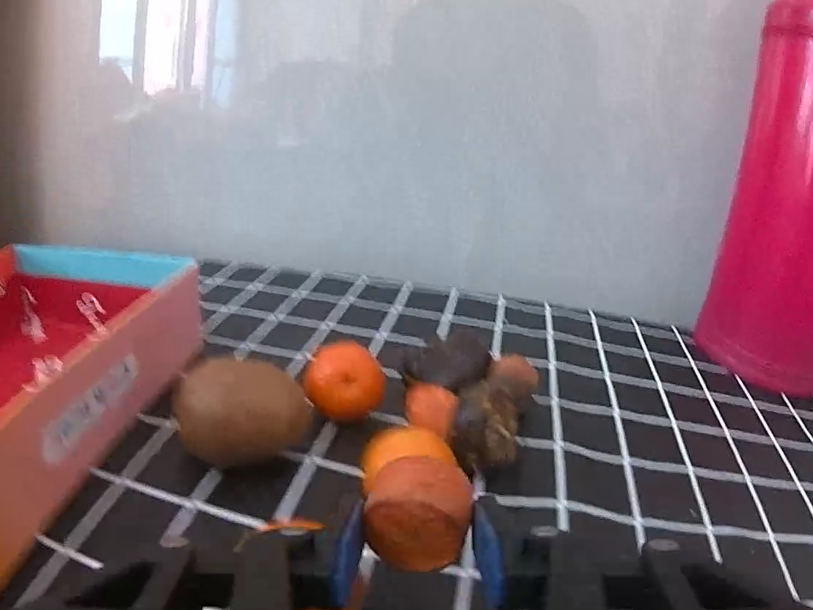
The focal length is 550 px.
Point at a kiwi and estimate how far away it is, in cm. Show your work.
Position in the image: (239, 411)
Edges: (234, 359), (250, 465)
Size in the image = √((250 − 234)² + (465 − 359)²) = 107 px
Actual size ≈ 4.7 cm
Distance = focal length × actual size / size in the image = 550 × 4.7 / 107 = 24.2 cm
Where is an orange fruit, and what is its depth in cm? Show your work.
Position in the image: (345, 381)
Edges: (316, 352), (373, 410)
Size in the image = √((373 − 316)² + (410 − 352)²) = 81 px
Actual size ≈ 4.0 cm
Distance = focal length × actual size / size in the image = 550 × 4.0 / 81 = 27.2 cm
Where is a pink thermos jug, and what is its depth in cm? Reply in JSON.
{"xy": [806, 222], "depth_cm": 31.1}
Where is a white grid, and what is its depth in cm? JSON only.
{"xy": [626, 378], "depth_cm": 35.2}
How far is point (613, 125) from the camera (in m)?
0.400
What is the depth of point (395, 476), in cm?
12.4
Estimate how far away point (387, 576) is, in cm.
19.5
